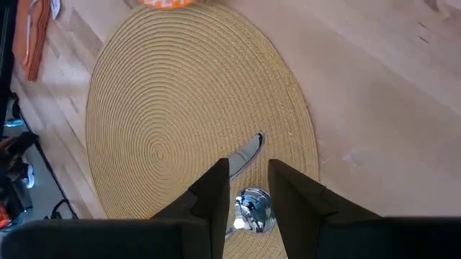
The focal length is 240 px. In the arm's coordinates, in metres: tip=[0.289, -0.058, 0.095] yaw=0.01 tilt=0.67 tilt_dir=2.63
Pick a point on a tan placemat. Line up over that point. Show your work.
Tan placemat: at (180, 115)
Where the gripper would land: (311, 148)
Offset right in the picture: about -0.146 m
Offset up in the picture: about 0.027 m
Picture right, in the arm's axes = (cos(yaw), sin(yaw)) = (cos(0.01), sin(0.01)) = (1.000, 0.010)
Picture up, in the arm's axes = (-sin(yaw), cos(yaw)) = (-0.010, 1.000)
Move = offset right * picture right + offset up * picture up = -0.146 * (1.000, 0.010) + 0.027 * (-0.010, 1.000) = (-0.146, 0.026) m
New position = tip + move = (0.289, -0.058) + (-0.146, 0.026) = (0.143, -0.032) m
Length of the move = sqrt((-0.146)^2 + 0.026^2) = 0.148 m
Lined up before the move (within 0.02 m)? 0.148 >= 0.02, so no
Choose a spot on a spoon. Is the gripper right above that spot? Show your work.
Spoon: at (252, 208)
Where the gripper would land: (311, 148)
Offset right in the picture: about -0.046 m
Offset up in the picture: about -0.056 m
Picture right, in the arm's axes = (cos(yaw), sin(yaw)) = (cos(0.01), sin(0.01)) = (1.000, 0.010)
Picture up, in the arm's axes = (-sin(yaw), cos(yaw)) = (-0.010, 1.000)
Move = offset right * picture right + offset up * picture up = -0.046 * (1.000, 0.010) + (-0.056) * (-0.010, 1.000) = (-0.045, -0.056) m
New position = tip + move = (0.289, -0.058) + (-0.045, -0.056) = (0.244, -0.114) m
Length of the move = sqrt((-0.045)^2 + (-0.056)^2) = 0.072 m
Lined up (within 0.02 m)? 0.072 >= 0.02, so no
